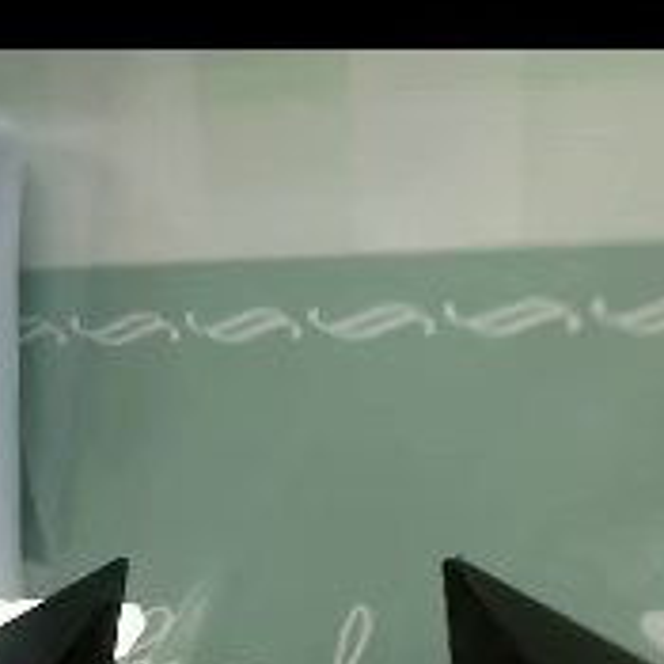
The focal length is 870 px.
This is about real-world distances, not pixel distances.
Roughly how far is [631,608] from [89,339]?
0.576 ft

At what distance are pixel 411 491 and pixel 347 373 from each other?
0.128ft

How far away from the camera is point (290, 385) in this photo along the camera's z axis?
251 millimetres

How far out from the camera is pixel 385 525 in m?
0.253

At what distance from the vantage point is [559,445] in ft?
0.785

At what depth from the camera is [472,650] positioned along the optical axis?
174 mm

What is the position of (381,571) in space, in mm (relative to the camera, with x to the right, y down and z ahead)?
(15, 71, 256)

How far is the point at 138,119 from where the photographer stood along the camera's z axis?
24.6 centimetres

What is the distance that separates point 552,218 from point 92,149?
12.7 centimetres

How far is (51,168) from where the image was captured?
0.252m

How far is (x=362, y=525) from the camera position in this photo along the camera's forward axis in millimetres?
254

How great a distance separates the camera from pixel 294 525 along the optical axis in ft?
0.846

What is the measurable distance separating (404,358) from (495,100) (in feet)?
0.231

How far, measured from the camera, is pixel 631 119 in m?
0.227

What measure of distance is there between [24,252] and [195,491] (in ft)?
0.290

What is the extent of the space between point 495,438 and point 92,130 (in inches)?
5.58

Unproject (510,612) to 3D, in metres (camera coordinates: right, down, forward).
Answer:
(0.033, 0.053, 0.161)

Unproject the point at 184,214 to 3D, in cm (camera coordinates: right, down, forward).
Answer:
(-4.2, -3.3, 24.8)
